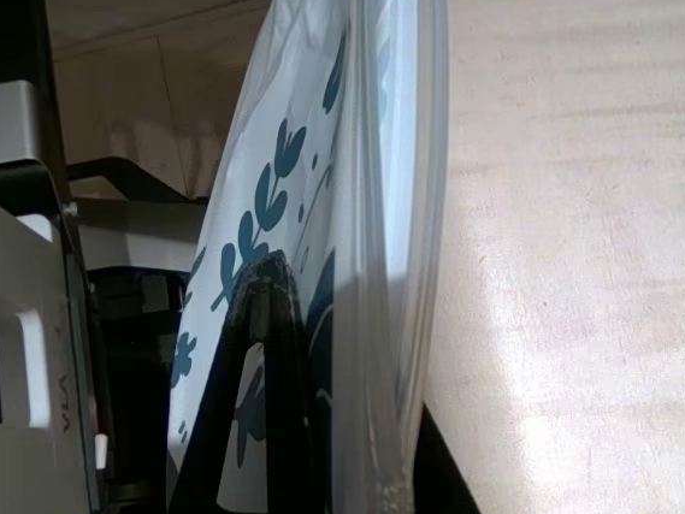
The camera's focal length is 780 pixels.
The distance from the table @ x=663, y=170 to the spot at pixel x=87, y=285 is 351 mm.
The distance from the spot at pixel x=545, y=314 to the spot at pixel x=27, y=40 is 362 mm.
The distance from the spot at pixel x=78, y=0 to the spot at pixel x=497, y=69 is 1060 mm.
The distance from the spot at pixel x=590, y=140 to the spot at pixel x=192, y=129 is 888 mm.
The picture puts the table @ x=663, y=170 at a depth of 301 mm.
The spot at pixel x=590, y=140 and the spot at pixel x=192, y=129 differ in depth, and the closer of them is the spot at pixel x=590, y=140.
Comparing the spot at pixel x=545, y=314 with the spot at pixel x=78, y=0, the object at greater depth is the spot at pixel x=78, y=0.
